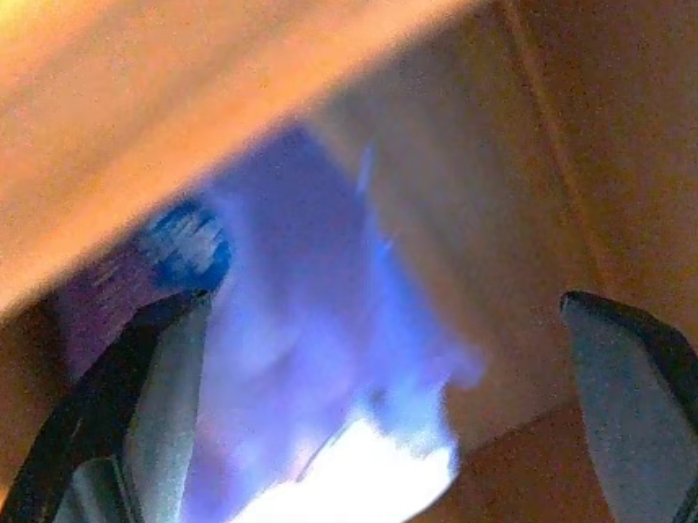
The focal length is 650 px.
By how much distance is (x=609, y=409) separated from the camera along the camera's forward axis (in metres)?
0.097

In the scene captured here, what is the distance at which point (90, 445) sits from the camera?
71 millimetres

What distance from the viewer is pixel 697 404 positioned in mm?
78

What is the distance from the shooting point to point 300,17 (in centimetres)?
6.8

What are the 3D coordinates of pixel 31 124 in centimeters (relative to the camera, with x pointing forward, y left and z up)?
(6.9, 3.4, 1.5)

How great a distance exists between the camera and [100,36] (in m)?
0.067

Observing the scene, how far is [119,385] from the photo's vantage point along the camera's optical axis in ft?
0.264

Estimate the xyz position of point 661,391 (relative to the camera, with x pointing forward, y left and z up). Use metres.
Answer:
(0.082, -0.040, -0.017)

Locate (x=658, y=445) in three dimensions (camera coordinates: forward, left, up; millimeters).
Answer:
(82, -40, -24)

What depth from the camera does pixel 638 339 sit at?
92 mm

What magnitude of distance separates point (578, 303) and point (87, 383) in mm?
80

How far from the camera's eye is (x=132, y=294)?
0.442 ft

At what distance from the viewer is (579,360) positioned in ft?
0.363

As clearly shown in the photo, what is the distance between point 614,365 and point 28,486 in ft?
0.265
